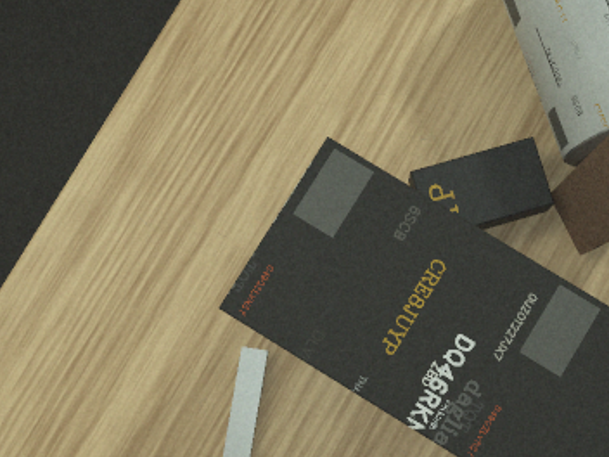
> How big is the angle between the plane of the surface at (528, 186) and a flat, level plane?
0 deg
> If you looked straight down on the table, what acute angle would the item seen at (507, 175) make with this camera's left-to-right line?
15 deg
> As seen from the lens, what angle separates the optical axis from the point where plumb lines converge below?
11 deg
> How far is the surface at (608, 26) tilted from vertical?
71 deg
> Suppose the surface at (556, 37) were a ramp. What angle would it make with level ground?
54 deg
